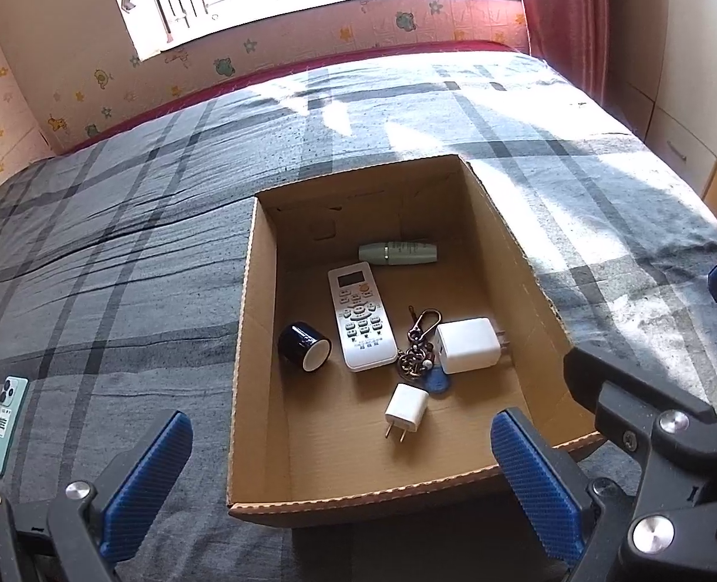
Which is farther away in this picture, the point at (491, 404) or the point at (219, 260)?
The point at (219, 260).

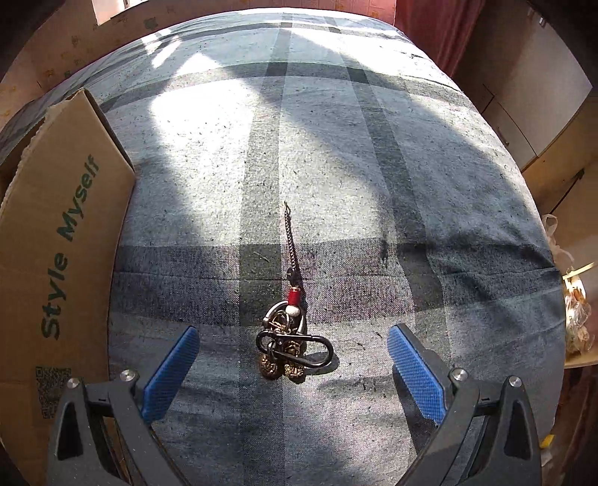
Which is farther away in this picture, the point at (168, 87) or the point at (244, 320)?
The point at (168, 87).

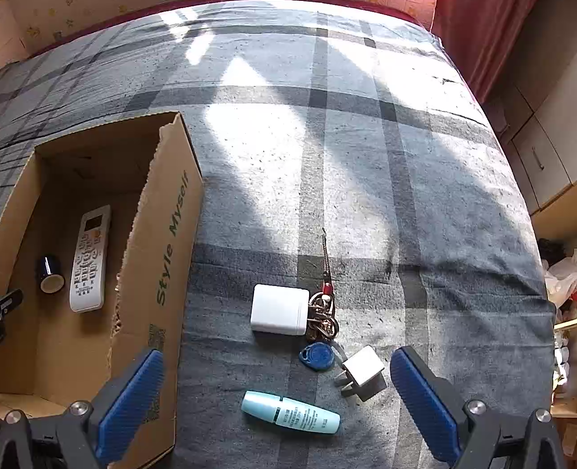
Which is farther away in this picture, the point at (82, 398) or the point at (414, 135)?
The point at (414, 135).

